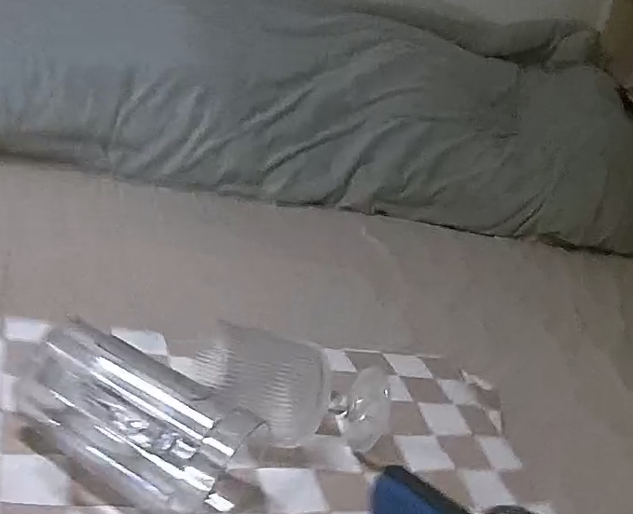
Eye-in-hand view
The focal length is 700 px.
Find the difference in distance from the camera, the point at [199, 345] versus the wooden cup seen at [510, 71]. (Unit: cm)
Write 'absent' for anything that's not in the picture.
absent
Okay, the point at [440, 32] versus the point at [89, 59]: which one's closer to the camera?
The point at [89, 59].
